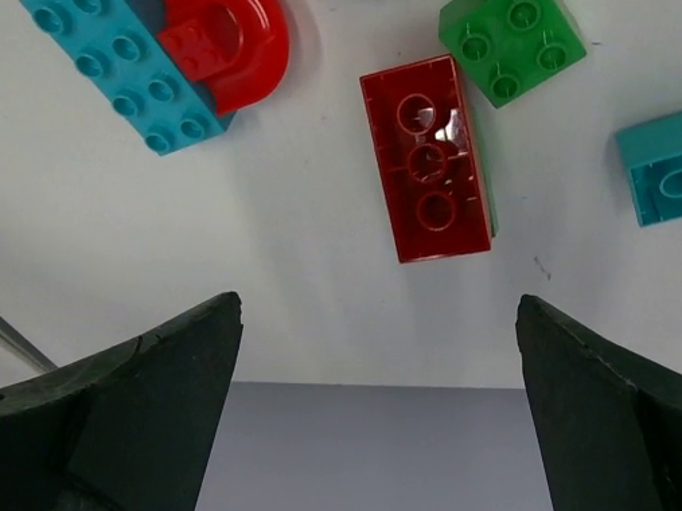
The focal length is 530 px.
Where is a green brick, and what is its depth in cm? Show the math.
Position in the image: (513, 26)
Endpoints: (457, 60), (556, 0)
Apparent span = √((556 - 457)² + (60 - 0)²) = 116 px
Physical span ≈ 3.1 cm
Depth = focal length × physical span / apparent span = 530 × 3.1 / 116 = 14.2 cm
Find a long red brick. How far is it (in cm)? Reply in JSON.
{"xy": [425, 160], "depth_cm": 17.6}
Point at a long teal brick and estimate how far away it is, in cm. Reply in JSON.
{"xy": [117, 50], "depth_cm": 16.4}
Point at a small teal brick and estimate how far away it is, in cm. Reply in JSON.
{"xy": [677, 166], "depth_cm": 17.6}
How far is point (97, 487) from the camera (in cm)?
7.8
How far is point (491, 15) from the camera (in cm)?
14.7
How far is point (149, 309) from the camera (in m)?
0.315
